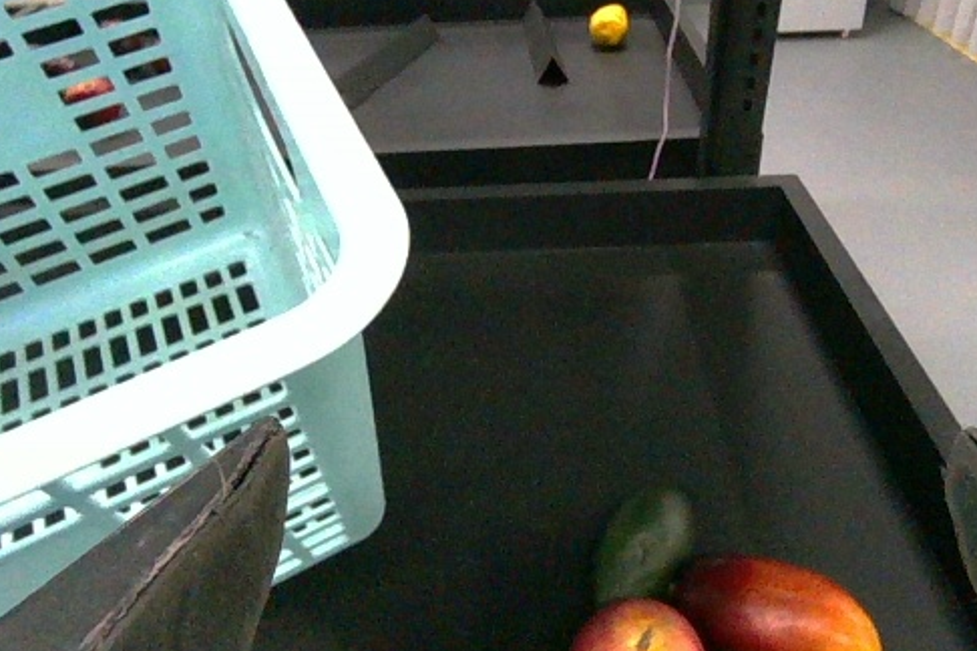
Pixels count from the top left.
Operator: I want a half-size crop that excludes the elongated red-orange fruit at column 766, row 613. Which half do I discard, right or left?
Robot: right
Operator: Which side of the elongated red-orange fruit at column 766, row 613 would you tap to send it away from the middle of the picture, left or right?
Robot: left
